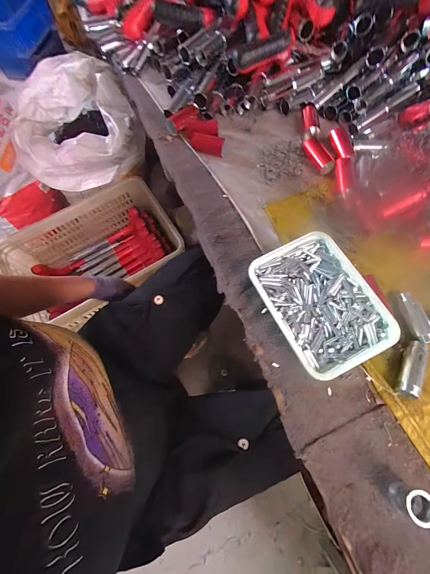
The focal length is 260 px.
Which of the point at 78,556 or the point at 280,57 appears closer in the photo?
the point at 78,556

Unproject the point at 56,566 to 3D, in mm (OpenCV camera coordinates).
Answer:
(-104, 184, 168)

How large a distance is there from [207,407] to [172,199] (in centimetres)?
83.0

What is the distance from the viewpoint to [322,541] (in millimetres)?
700

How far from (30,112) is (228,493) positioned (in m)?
1.169

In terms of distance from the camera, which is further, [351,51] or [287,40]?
[351,51]

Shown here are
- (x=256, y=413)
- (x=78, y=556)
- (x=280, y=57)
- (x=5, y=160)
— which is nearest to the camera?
(x=78, y=556)

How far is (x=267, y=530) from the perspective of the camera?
727 mm

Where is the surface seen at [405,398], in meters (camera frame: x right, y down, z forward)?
(0.236, 0.138, 0.317)

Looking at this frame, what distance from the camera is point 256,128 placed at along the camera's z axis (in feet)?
1.658

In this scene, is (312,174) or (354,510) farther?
(312,174)

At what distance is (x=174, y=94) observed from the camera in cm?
52.7

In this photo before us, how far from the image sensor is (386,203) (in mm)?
408

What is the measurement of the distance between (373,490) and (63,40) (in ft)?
9.479

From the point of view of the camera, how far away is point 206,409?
46.9 centimetres

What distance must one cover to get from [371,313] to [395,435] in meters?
0.147

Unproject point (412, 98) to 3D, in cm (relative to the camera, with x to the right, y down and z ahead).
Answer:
(36.2, -34.5, 46.7)

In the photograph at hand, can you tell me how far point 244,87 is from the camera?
20.83 inches

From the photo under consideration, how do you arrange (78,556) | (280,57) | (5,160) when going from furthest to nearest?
(5,160) → (280,57) → (78,556)

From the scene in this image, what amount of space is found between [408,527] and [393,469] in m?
0.051

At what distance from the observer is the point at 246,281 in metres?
0.377

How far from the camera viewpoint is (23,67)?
1732 millimetres

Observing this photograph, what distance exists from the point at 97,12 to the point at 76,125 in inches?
15.62
